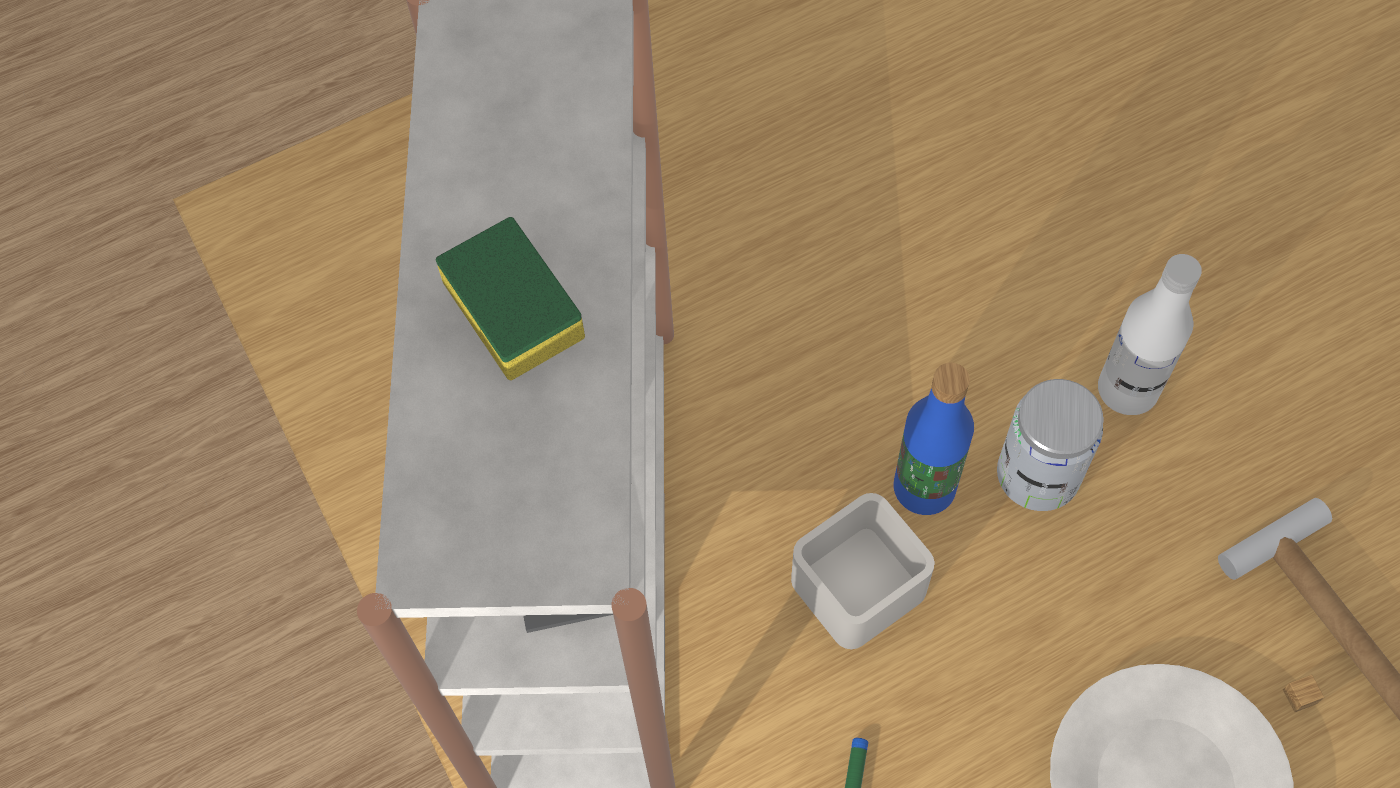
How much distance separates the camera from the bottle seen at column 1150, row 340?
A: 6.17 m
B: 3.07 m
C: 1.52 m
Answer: C
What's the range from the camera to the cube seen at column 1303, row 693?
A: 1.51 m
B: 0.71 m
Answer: A
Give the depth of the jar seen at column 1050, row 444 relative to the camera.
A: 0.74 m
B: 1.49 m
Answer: B
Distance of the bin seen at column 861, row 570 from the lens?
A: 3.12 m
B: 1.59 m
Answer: B
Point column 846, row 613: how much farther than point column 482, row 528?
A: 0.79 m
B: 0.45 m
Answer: B
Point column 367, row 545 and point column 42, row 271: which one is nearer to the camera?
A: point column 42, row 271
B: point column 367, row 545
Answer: B
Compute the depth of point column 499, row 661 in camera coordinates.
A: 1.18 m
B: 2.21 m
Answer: A
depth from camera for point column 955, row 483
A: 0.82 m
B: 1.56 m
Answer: B
